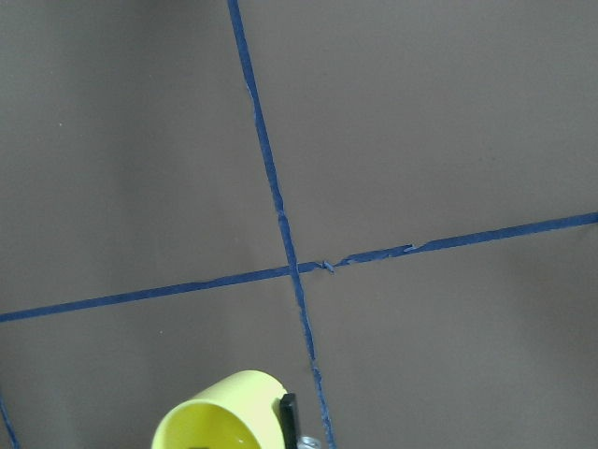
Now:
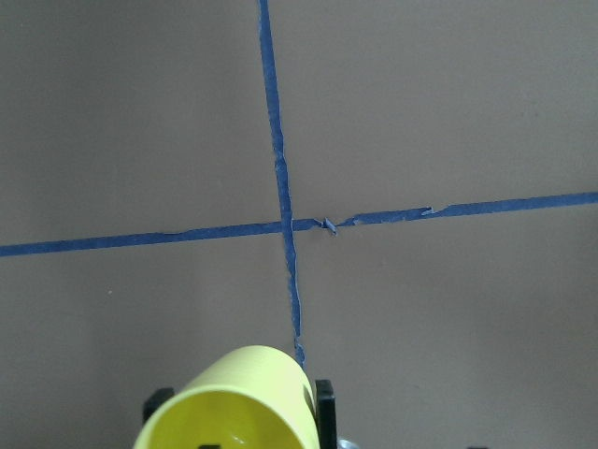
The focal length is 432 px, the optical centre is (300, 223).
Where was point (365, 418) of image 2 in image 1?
[379, 428]
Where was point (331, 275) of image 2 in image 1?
[334, 307]
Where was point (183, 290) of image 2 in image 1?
[217, 327]
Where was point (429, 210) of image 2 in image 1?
[410, 246]
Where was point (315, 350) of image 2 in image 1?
[328, 371]
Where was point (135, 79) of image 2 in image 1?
[166, 166]
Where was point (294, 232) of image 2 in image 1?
[300, 274]
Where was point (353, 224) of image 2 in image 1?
[348, 263]
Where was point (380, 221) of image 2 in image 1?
[370, 259]
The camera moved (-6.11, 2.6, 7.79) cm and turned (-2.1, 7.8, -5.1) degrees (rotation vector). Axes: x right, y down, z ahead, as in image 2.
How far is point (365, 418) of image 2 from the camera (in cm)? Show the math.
Match in image 1: (379, 428)
Lens distortion: small
Without the rotation = (379, 428) rotated by (2.1, -7.8, 5.1) degrees = (301, 410)
Disparity in x = 301 - 365 = -64 px
Pixels from centre = 301 - 300 = 1 px
Depth = (focal length * move right - pixels from centre * move ahead) / disparity = (432 * (-6.11) - 1 * 7.79) / (-64) = (-2639.52 - 7.79) / (-64) = -2647.31 / (-64) = 41.4 cm
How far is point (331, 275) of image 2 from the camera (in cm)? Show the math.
Match in image 1: (334, 307)
Lens distortion: small
Without the rotation = (334, 307) rotated by (2.1, -7.8, 5.1) degrees = (268, 291)
Disparity in x = 268 - 331 = -63 px
Pixels from centre = 268 - 300 = -32 px
Depth = (focal length * move right - pixels from centre * move ahead) / disparity = (432 * (-6.11) - (-32) * 7.79) / (-63) = (-2639.52 - (-249.28)) / (-63) = -2390.24 / (-63) = 37.9 cm
